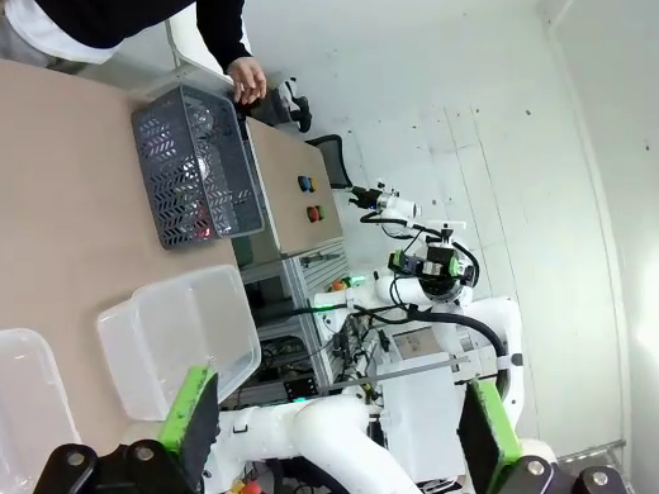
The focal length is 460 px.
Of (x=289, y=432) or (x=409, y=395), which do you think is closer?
(x=289, y=432)

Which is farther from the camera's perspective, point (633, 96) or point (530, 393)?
point (530, 393)

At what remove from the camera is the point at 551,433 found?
127.04 inches

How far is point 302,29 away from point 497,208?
6.269 ft

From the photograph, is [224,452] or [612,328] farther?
[612,328]

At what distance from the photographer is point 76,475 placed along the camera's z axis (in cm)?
9.2

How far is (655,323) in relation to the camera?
2.430 m

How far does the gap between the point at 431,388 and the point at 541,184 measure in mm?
1927

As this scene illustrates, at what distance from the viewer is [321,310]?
1931 millimetres

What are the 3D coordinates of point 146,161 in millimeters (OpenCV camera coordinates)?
(-342, -163, 806)

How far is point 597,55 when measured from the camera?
7.963 feet

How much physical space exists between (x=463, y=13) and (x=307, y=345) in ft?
8.638

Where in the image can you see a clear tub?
[231,340]

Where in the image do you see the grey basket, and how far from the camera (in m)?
(167, 174), 0.792 m

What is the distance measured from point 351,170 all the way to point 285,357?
1704 mm

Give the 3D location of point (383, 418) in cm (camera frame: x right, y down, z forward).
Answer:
(25.1, 78.7, 200.4)

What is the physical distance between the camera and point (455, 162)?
3.249m

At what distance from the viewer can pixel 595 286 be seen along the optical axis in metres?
3.061

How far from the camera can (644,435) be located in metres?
2.682
